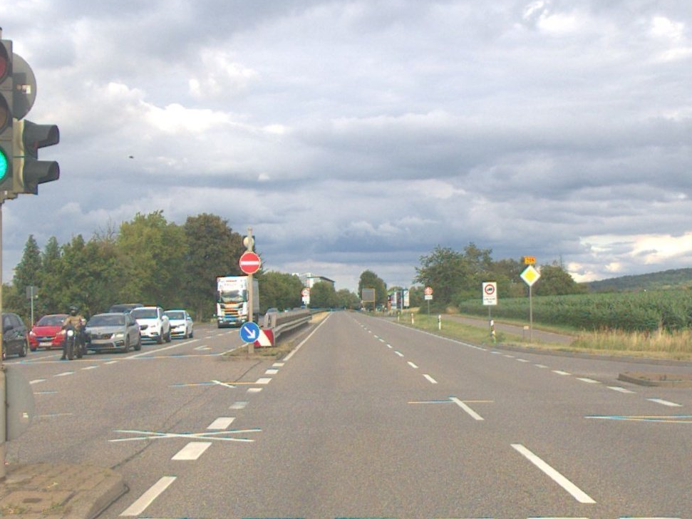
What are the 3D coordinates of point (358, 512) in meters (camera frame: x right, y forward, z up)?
(0.09, 8.63, -1.81)

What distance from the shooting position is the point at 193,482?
10.2 metres

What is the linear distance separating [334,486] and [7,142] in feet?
12.7

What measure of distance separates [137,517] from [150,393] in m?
13.0

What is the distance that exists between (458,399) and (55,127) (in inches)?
451

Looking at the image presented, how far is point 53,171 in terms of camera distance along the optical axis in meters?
9.25

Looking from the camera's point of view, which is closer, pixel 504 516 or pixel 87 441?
pixel 504 516

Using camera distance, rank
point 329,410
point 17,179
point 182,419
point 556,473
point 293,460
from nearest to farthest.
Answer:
point 17,179 → point 556,473 → point 293,460 → point 182,419 → point 329,410

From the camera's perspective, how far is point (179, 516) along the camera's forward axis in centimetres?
840

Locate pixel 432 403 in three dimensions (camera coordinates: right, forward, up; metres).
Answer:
(1.39, 18.54, -2.22)

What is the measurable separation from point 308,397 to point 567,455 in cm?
826

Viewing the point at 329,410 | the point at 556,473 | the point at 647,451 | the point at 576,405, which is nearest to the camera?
the point at 556,473

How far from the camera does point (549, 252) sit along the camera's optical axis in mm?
44478

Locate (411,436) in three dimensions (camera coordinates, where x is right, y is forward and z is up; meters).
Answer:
(0.79, 13.88, -2.04)

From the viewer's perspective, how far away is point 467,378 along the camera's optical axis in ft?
82.6

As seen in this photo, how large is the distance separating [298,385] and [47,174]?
14.0 m

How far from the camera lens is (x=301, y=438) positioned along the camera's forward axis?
1367 cm

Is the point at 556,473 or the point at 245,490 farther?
the point at 556,473

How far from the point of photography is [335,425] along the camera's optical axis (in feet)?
49.5

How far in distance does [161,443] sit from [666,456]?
5.55 metres

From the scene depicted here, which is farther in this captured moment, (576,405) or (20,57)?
(576,405)

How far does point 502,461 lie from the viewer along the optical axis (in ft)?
38.0

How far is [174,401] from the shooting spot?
18.9 m
